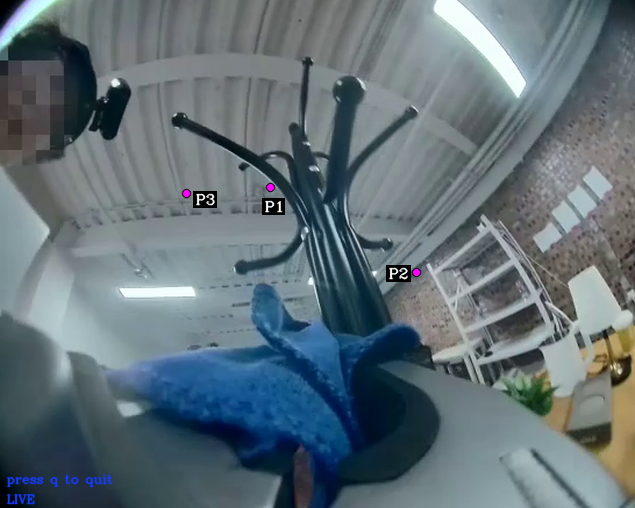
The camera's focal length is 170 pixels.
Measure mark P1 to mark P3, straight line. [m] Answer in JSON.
{"answer_m": 0.97}
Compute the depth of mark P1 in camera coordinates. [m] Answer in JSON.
{"answer_m": 1.94}
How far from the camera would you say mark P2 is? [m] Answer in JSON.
{"answer_m": 3.07}
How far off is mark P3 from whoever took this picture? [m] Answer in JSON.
{"answer_m": 1.72}
